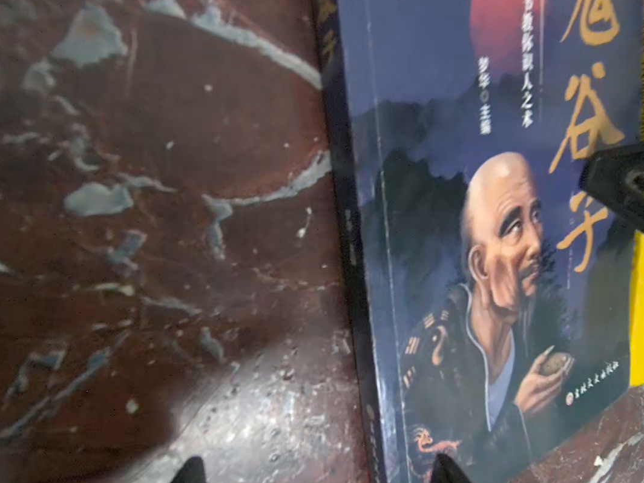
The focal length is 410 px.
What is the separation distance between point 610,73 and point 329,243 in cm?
13.0

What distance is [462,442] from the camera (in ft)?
0.484

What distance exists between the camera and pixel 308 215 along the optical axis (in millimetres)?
118

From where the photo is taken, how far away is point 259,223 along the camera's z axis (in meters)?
0.111

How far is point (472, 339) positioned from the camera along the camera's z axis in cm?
14.2

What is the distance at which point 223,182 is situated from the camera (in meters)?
0.104

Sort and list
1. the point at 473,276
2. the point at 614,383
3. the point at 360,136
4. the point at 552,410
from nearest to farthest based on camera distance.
the point at 360,136, the point at 473,276, the point at 552,410, the point at 614,383

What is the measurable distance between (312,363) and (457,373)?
0.053 m

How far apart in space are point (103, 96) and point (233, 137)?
3.0 centimetres

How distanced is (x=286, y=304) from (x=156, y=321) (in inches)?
1.40

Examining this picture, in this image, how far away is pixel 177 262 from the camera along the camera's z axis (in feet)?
0.331

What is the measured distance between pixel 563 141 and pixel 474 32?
57 mm

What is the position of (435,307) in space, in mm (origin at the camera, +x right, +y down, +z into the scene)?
(36, 20, 131)

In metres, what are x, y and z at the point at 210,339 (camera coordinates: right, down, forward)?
(-0.030, 0.025, 0.108)

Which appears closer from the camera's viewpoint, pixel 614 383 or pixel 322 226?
pixel 322 226

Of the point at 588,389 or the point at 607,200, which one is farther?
the point at 588,389

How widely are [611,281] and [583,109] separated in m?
0.077

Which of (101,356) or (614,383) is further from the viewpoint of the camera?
(614,383)

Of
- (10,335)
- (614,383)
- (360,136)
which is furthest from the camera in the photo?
(614,383)

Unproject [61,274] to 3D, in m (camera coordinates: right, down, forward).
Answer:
(-0.057, 0.007, 0.089)

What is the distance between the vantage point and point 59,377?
9.1 centimetres

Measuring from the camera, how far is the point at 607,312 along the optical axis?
7.35 inches

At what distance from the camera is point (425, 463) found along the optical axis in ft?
0.459
